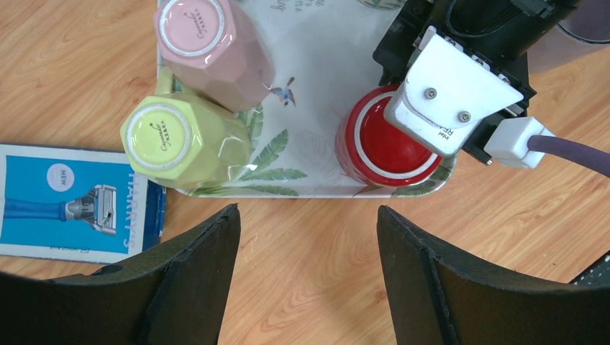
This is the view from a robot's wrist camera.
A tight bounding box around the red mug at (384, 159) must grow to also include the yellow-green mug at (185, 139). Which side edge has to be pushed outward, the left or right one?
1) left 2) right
1
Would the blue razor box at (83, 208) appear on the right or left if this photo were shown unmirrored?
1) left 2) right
1
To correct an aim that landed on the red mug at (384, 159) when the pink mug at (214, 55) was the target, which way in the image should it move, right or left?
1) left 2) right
1
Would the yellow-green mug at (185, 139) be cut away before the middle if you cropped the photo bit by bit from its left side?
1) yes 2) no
1
